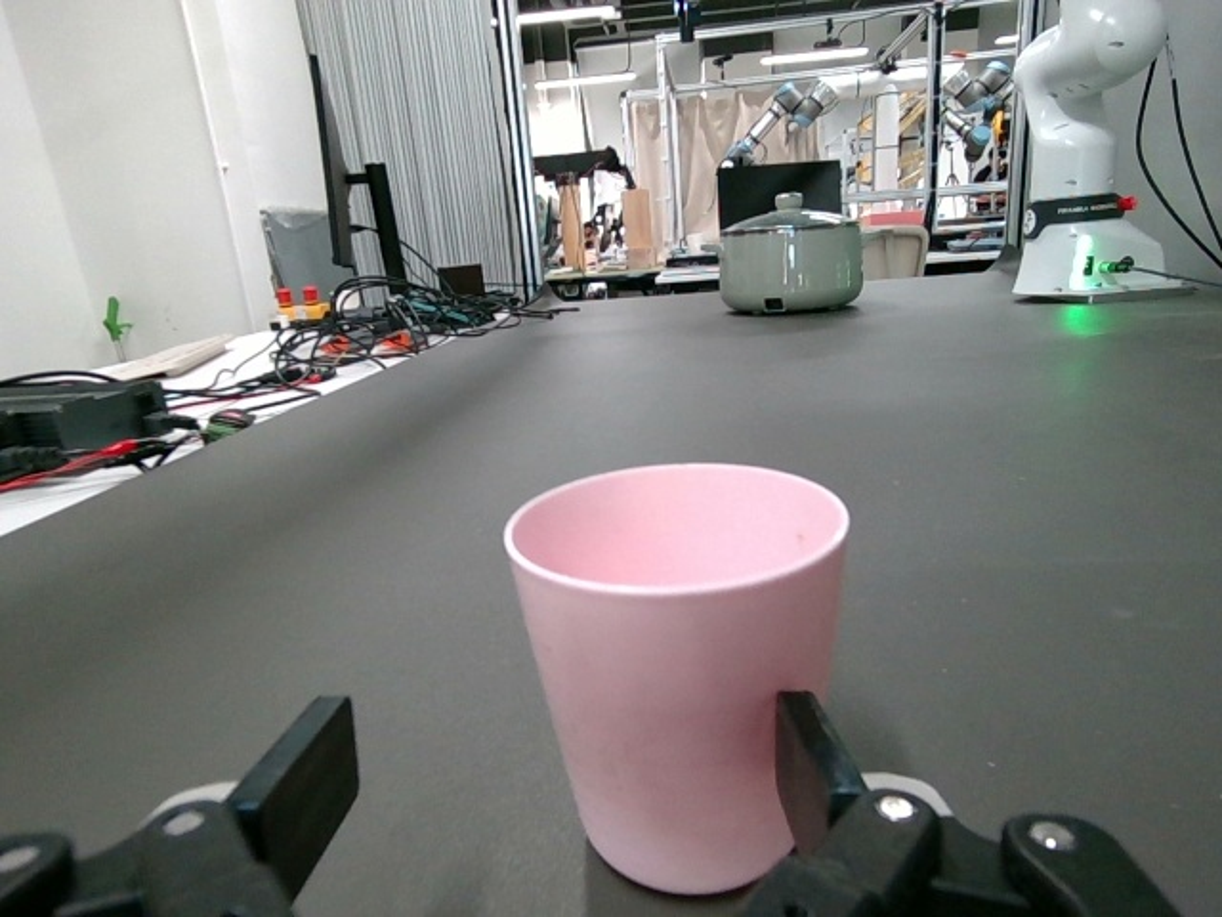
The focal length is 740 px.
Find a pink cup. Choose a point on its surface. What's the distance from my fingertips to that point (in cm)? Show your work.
Where the fingertips would meet: pixel (570, 746), depth ≈ 16.4 cm
Pink cup: pixel (684, 650), depth ≈ 13.2 cm
Ahead = object depth - fingertip depth = 13.2 - 16.4 = -3.2 cm
Right of the fingertips ≈ 2.2 cm
Down from the fingertips ≈ -2.9 cm
Straight-line distance = √(ahead² + right² + down²) = √((-3.2)² + 2.2² + (-2.9)²) = 4.8 cm
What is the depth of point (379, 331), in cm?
134.1
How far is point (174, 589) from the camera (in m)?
0.354
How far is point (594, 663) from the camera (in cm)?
13.9
